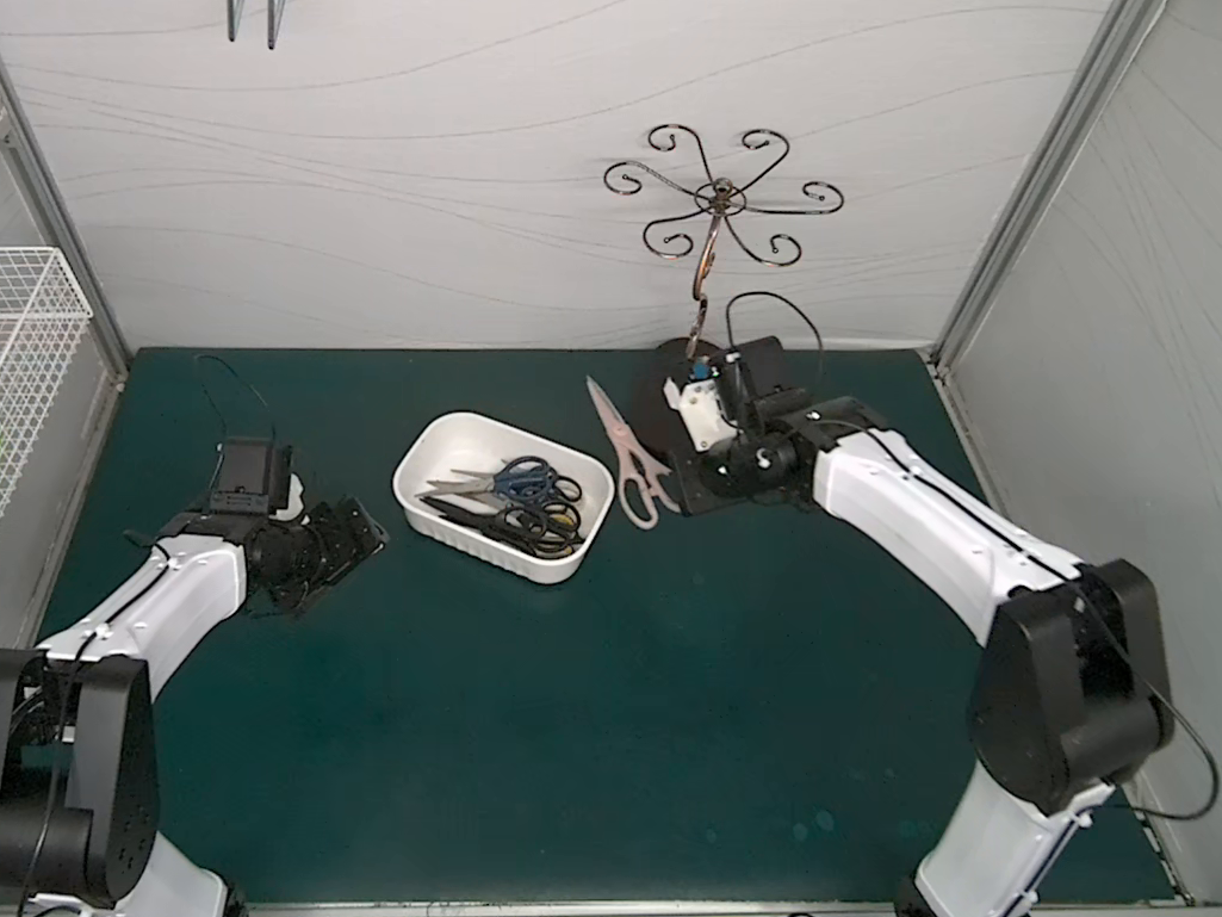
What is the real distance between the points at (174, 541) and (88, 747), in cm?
21.1
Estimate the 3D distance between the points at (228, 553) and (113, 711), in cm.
18.9
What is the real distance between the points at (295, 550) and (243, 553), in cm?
13.3
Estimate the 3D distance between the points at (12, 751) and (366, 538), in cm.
41.3
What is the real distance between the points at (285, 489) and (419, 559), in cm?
28.2
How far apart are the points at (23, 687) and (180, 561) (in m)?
0.142
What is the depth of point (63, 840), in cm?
45.0
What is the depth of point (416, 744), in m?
0.902
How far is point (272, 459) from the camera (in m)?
0.758
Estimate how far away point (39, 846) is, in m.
0.427
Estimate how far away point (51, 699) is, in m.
0.496
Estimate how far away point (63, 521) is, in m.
1.127
